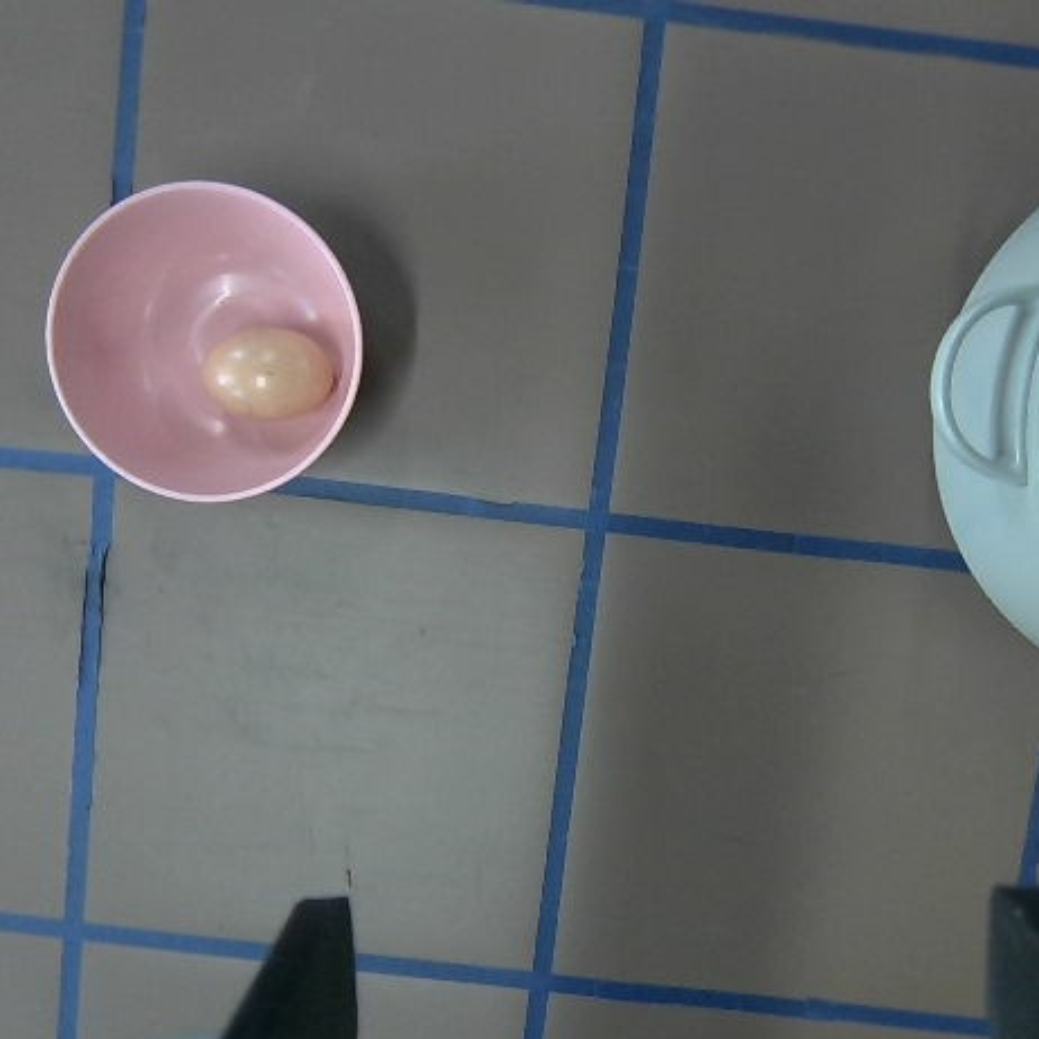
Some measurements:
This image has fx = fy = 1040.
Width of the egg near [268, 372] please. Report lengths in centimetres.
4.1 centimetres.

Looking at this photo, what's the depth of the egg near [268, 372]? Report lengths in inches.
18.3 inches.

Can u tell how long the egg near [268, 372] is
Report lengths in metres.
0.058 metres.

